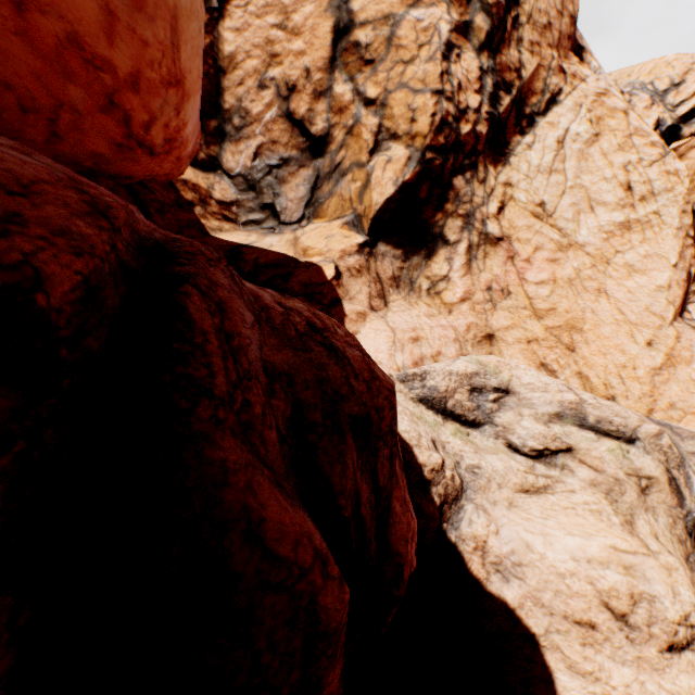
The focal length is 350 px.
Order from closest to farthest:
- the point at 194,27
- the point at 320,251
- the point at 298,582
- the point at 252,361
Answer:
the point at 298,582, the point at 252,361, the point at 194,27, the point at 320,251

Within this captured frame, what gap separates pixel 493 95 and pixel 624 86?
41.7 ft

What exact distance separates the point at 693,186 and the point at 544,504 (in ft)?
68.1

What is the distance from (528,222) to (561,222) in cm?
179

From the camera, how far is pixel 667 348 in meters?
12.6

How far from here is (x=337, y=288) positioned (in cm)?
1044

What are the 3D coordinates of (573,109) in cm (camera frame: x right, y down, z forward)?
(1055, -1110, 1619)

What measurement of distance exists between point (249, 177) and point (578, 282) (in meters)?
14.3

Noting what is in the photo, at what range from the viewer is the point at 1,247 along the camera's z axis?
5.05 ft

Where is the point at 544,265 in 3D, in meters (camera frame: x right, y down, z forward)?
(7.79, -3.24, 13.73)

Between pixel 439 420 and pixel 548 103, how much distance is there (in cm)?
1693

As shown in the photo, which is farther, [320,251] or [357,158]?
[357,158]

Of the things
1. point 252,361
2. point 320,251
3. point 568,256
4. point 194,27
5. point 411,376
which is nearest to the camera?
point 252,361

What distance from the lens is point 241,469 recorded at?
6.96 feet

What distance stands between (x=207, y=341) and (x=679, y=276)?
19.4 metres

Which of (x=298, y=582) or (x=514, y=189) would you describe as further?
(x=514, y=189)

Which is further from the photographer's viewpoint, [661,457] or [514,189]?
[514,189]

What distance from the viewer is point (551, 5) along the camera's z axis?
51.4 feet

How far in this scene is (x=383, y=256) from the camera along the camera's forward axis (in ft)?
43.4

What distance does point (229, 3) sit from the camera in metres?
14.7

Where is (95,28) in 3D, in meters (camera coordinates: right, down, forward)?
(-3.05, -3.84, 4.19)

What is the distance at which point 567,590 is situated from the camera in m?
5.55

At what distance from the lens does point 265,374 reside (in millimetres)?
3098
